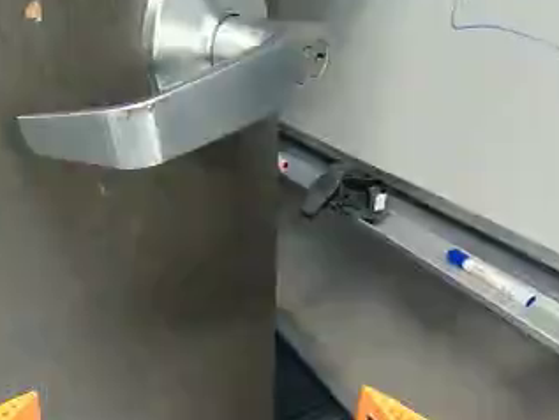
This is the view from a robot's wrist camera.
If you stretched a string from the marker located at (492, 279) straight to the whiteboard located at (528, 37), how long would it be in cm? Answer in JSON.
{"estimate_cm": 26.9}
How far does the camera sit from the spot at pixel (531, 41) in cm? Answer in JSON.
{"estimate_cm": 54.3}
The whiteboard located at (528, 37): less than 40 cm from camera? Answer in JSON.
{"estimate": false}
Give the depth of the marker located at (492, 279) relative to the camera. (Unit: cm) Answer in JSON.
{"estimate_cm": 59.2}
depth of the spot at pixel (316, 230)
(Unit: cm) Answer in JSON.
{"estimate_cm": 121.1}
